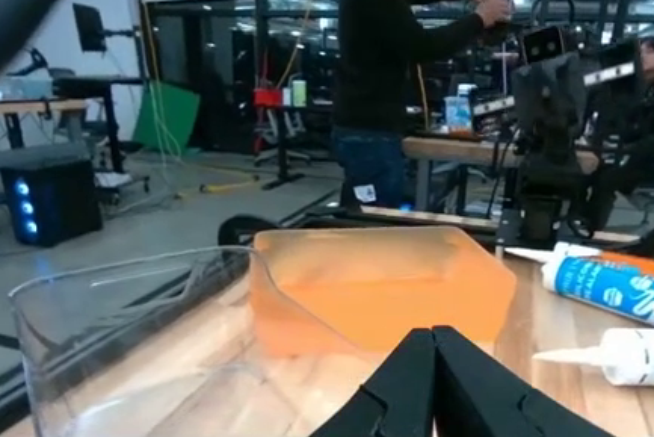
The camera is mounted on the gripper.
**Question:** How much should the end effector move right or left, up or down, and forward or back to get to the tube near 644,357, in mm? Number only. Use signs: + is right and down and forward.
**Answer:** 211, 165, 277

